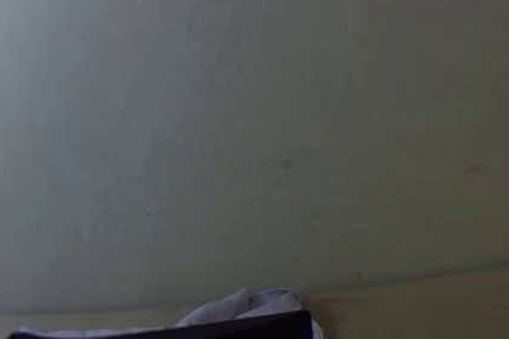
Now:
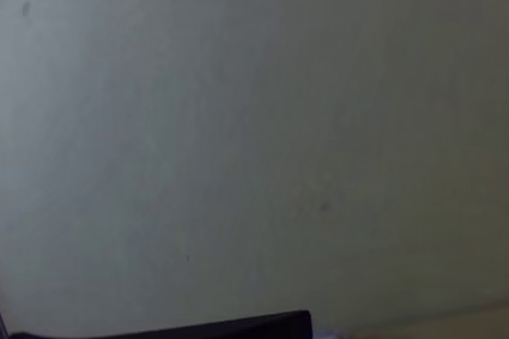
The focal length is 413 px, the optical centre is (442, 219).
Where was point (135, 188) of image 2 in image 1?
[102, 145]
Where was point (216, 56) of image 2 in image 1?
[189, 14]
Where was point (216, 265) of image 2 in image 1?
[176, 224]
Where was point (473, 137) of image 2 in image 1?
[439, 98]
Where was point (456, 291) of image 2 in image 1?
[417, 256]
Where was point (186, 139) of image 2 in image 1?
[154, 95]
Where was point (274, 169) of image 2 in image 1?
[239, 126]
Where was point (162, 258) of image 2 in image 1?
[123, 217]
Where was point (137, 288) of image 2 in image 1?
[98, 248]
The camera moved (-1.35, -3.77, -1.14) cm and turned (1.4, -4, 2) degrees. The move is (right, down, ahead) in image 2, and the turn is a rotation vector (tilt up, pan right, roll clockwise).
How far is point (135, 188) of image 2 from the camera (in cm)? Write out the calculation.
Match in image 1: (102, 145)
Lens distortion: too large to triangulate
Depth by eye ≈ 53.7 cm
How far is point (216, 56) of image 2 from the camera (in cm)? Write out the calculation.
Match in image 1: (189, 14)
Lens distortion: too large to triangulate
Depth by eye ≈ 51.2 cm
